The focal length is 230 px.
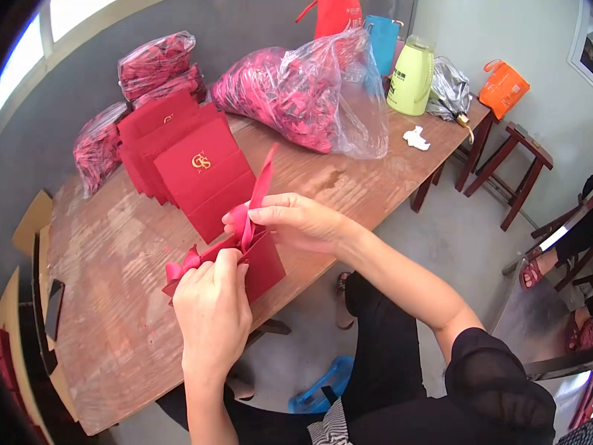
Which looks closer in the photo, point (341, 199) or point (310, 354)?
point (341, 199)

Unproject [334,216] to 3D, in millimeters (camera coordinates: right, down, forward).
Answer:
(41, -7, 246)

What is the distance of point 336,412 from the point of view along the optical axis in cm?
28.2

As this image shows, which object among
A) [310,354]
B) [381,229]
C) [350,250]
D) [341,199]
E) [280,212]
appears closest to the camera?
[280,212]

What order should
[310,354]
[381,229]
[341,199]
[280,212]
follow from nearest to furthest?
[280,212] < [341,199] < [310,354] < [381,229]

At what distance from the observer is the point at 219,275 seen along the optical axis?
183 mm

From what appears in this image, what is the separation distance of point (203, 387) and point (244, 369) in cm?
64.5

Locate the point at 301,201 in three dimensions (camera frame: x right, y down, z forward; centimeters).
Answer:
(0.5, -2.4, 25.8)

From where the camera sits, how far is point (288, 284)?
0.346 meters

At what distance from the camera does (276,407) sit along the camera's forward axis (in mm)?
629

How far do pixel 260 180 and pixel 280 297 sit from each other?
18.1 centimetres

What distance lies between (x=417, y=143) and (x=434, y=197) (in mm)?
688

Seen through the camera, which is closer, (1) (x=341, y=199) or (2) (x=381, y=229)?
(1) (x=341, y=199)

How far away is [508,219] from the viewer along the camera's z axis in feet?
2.959

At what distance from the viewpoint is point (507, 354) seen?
138 millimetres

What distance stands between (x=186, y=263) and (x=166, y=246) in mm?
223

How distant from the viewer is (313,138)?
47.0cm

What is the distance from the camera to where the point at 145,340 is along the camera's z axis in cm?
29.3

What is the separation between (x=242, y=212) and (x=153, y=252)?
0.936ft

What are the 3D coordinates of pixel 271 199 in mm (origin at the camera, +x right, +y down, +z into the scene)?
(-29, -27, 266)

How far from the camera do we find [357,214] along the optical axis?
0.411m

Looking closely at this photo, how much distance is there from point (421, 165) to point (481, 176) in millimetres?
874

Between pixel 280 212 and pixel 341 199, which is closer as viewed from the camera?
pixel 280 212
